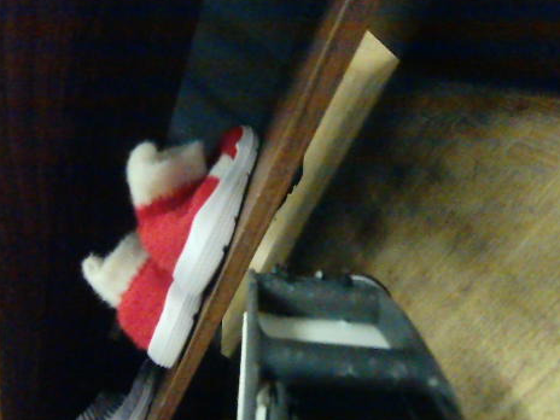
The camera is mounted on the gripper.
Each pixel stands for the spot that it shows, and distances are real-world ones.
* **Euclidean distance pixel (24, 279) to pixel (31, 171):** 7.6 cm
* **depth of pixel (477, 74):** 22.8 cm
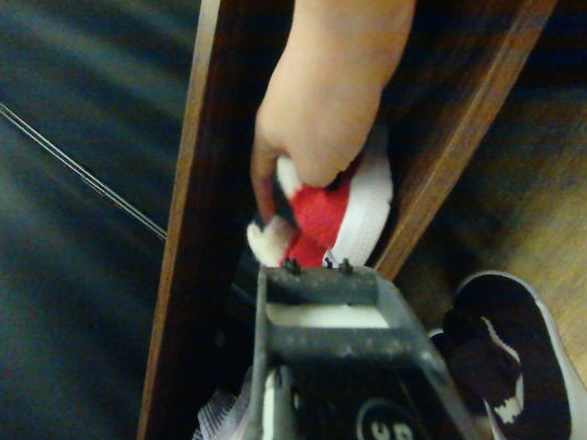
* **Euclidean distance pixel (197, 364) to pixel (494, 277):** 31.7 cm
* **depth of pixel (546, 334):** 19.5 cm
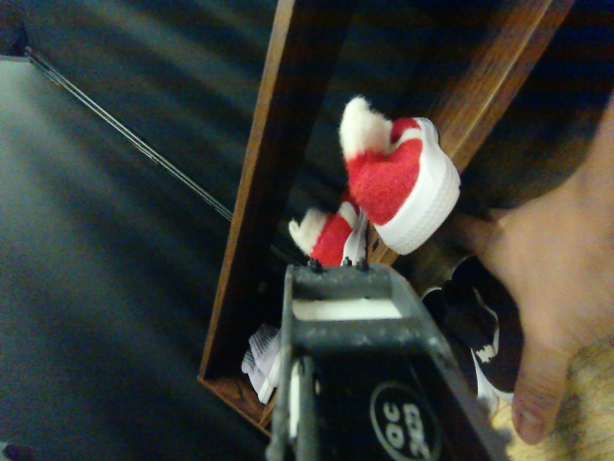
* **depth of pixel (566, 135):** 21.8 cm
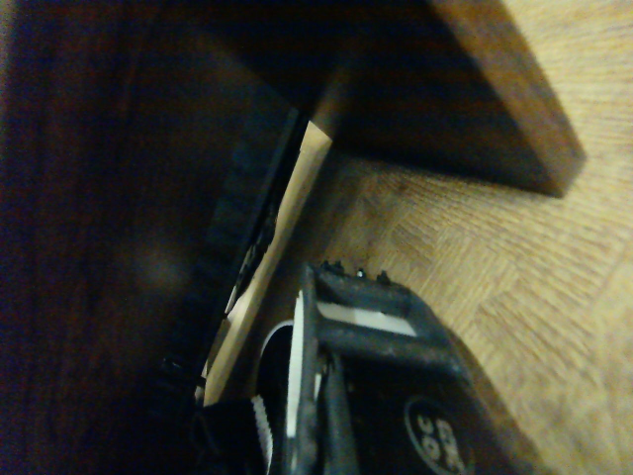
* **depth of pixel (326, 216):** 21.6 cm
